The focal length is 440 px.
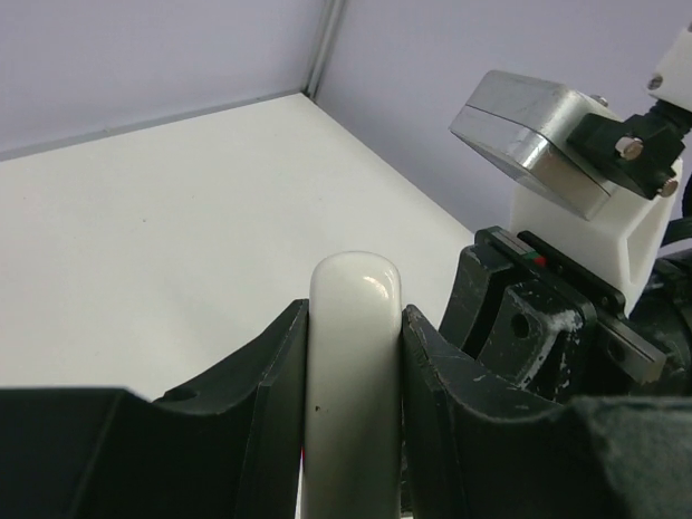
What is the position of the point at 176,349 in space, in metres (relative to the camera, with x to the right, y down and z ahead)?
(-0.175, 0.093, 0.451)

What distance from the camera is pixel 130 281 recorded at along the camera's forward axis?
1.593 feet

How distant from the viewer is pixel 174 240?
1.779ft

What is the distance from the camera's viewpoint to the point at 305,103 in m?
0.866

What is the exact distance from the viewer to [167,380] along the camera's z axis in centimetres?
42.9

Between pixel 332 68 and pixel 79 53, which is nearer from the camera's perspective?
pixel 79 53

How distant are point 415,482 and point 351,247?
539mm

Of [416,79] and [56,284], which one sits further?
[416,79]

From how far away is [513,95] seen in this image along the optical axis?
0.123 meters

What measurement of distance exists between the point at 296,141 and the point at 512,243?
659 mm

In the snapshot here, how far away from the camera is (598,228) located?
13.1cm

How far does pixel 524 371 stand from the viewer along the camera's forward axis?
133 millimetres

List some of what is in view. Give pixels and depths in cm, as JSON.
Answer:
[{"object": "white oblong block", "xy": [354, 369], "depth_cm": 12.0}]

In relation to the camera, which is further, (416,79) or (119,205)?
(416,79)

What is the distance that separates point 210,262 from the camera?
0.537 metres

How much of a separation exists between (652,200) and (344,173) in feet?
2.139

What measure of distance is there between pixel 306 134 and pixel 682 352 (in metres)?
0.718

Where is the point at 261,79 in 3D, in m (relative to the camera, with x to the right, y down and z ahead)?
(-0.160, -0.341, 0.825)
